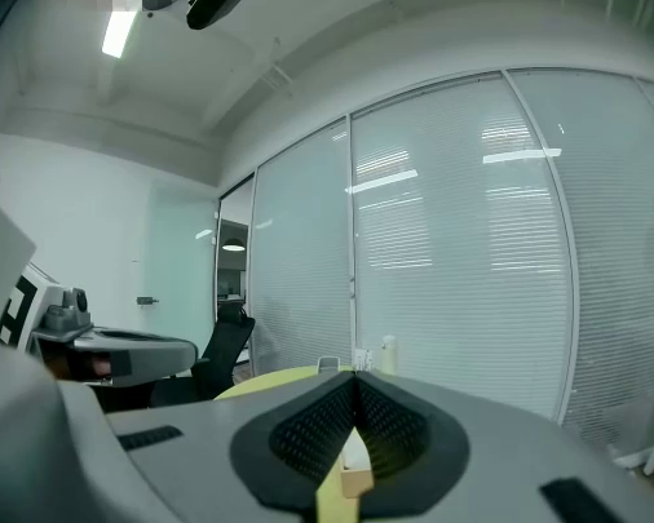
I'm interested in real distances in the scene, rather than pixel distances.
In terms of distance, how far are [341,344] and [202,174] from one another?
198.8 centimetres

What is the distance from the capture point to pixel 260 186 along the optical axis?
1370mm

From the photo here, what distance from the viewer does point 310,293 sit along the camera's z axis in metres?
0.989

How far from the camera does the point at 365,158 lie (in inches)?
35.30

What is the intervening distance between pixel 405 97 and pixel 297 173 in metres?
0.732

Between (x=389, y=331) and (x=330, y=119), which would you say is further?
(x=330, y=119)

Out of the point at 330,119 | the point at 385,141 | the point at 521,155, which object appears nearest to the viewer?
the point at 521,155

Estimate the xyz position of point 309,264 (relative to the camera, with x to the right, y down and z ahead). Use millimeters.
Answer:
(-91, 13, 1013)

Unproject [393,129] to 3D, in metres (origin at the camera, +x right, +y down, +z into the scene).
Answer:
(0.302, -0.649, 0.823)

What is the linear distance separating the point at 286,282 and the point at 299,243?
229mm

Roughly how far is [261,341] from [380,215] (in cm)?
103.3

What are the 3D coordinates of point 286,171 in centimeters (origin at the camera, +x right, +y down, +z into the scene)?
(-27.2, -58.5, 122.5)

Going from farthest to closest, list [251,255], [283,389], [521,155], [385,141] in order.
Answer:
[251,255]
[385,141]
[521,155]
[283,389]

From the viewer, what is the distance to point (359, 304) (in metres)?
0.835

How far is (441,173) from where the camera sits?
679 mm

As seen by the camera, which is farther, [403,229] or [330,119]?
[330,119]

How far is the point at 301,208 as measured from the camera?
1.095 meters

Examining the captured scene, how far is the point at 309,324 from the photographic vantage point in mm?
973

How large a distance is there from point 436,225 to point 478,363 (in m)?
0.554

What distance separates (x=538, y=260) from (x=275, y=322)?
1.281 metres

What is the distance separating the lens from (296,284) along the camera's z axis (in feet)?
3.449

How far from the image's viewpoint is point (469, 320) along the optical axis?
1.862 ft

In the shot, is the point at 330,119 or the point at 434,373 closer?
the point at 434,373
